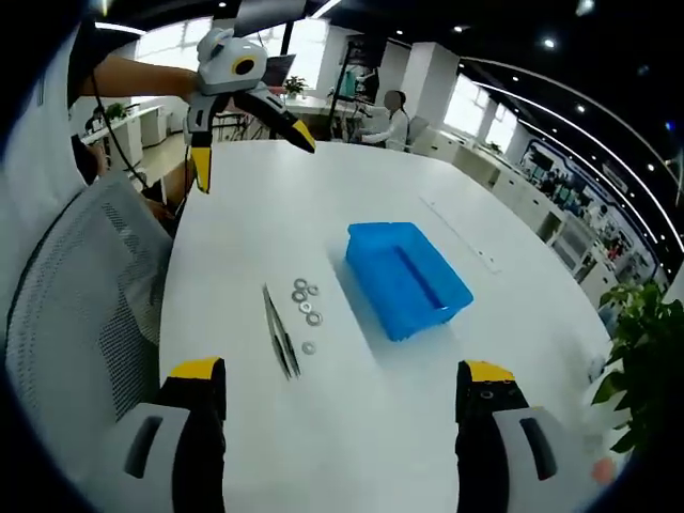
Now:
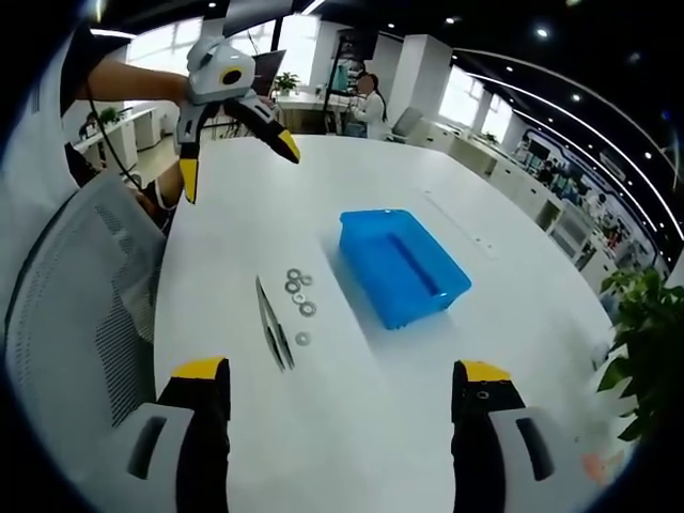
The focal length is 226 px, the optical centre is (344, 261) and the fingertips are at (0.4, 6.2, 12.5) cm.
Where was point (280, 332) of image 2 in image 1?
[287, 341]
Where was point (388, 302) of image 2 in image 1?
[392, 315]
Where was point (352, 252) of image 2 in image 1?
[358, 264]
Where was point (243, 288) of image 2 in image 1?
[249, 295]
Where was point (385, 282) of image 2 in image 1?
[390, 295]
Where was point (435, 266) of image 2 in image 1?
[438, 279]
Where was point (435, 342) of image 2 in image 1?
[436, 355]
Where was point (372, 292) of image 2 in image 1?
[377, 304]
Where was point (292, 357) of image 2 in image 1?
[298, 366]
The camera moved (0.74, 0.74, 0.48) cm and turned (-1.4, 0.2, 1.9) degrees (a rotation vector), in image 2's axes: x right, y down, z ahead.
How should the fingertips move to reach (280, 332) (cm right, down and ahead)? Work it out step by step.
Match in image 1: (287, 341)
Lens distortion: small
With the camera's turn undone = (287, 341) rotated by (1.4, -0.2, -1.9) degrees = (289, 337)
Parallax in x = 289 - 280 = 9 px, too small to triangulate
Depth ~ 22.0 cm
Right of the camera ~ -6.6 cm
Down from the camera ~ 7.4 cm
Offset = (right, down, depth) - fingertips = (-6.6, 7.4, 22.0) - (0.4, 6.2, 12.5) = (-7.0, 1.2, 9.5) cm
Would the fingertips close on that exact spot? no
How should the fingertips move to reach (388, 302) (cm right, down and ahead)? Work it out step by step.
Match in image 1: (392, 315)
Lens distortion: small
With the camera's turn undone = (392, 315) rotated by (1.4, -0.2, -1.9) degrees = (393, 308)
Parallax in y = 308 - 302 = 6 px, too small to triangulate
Depth ~ 23.7 cm
Right of the camera ~ 4.7 cm
Down from the camera ~ 4.5 cm
Offset = (right, down, depth) - fingertips = (4.7, 4.5, 23.7) - (0.4, 6.2, 12.5) = (4.3, -1.7, 11.2) cm
Would the fingertips close on that exact spot? no
